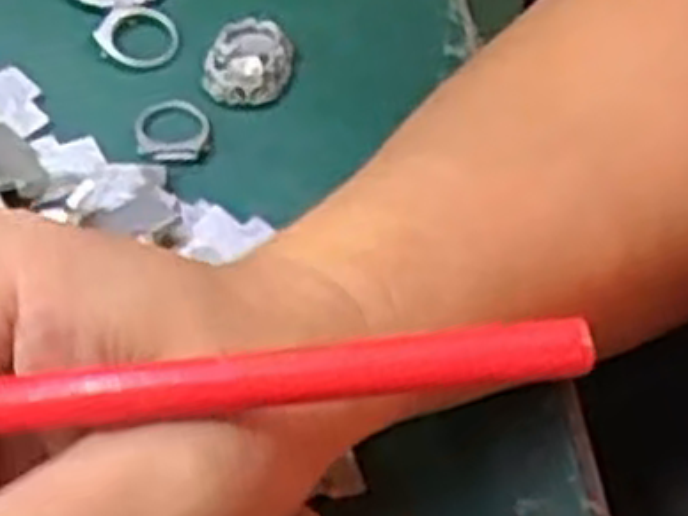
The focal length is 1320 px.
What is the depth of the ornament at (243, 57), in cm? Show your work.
Endpoints: (203, 62), (295, 62)
Actual size ≈ 2.7 cm
Size in pixels = 295 − 203 = 92 px
Distance from the camera = focal length × actual size / size in pixels = 1320 × 2.7 / 92 = 38.7 cm
